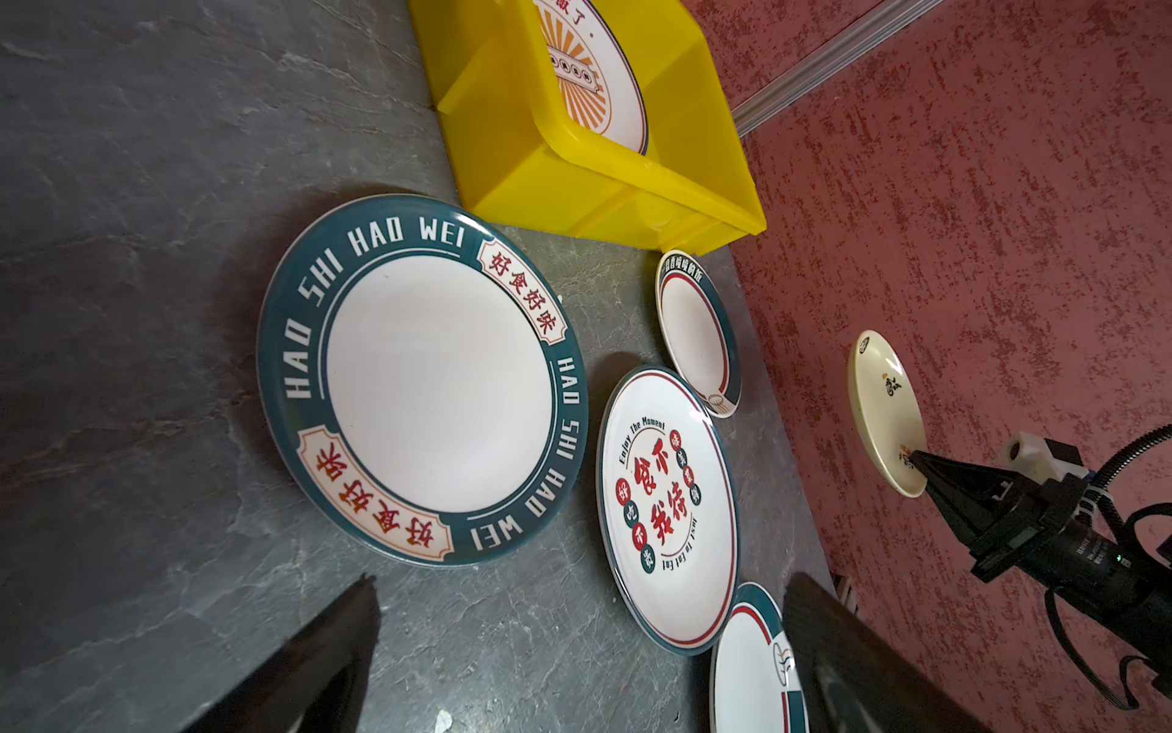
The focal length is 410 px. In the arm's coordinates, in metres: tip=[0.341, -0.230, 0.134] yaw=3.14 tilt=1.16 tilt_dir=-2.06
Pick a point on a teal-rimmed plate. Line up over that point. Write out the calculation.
Teal-rimmed plate: at (438, 380)
Spot straight below the gripper: (361, 593)
Offset right in the image ≈ 0.014 m
Offset up in the image ≈ 0.094 m
Image right, in the arm's axes = (cos(yaw), sin(yaw)) = (cos(3.14), sin(3.14)) = (-1.000, 0.002)
Image up, in the arm's axes = (-sin(yaw), cos(yaw)) = (-0.002, -1.000)
Move = offset right * image right + offset up * image up = 0.014 * (-1.000, 0.002) + 0.094 * (-0.002, -1.000) = (-0.014, -0.094) m
Goal = tip + move = (0.341, -0.230) + (-0.014, -0.094) = (0.327, -0.324) m
Length of the move = sqrt((-0.014)^2 + (-0.094)^2) = 0.095 m
Lined up to begin with (within 0.02 m)? 0.095 >= 0.02, so no
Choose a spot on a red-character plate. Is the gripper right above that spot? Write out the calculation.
Red-character plate: at (666, 501)
Spot straight below the gripper: (361, 593)
Offset right in the image ≈ 0.231 m
Offset up in the image ≈ 0.062 m
Image right, in the arm's axes = (cos(yaw), sin(yaw)) = (cos(3.14), sin(3.14)) = (-1.000, 0.002)
Image up, in the arm's axes = (-sin(yaw), cos(yaw)) = (-0.002, -1.000)
Move = offset right * image right + offset up * image up = 0.231 * (-1.000, 0.002) + 0.062 * (-0.002, -1.000) = (-0.231, -0.062) m
Goal = tip + move = (0.341, -0.230) + (-0.231, -0.062) = (0.110, -0.292) m
Length of the move = sqrt((-0.231)^2 + (-0.062)^2) = 0.239 m
Lined up (within 0.02 m)? 0.239 >= 0.02, so no
